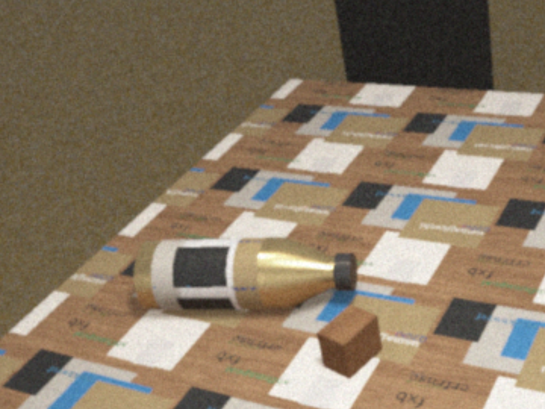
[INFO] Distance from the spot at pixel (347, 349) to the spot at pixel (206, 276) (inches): 5.5 inches
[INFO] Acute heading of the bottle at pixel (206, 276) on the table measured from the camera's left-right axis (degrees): 14°
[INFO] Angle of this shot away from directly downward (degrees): 60°
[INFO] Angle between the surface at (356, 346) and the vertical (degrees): 1°
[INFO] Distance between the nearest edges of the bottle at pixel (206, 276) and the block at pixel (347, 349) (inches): 1.3 inches
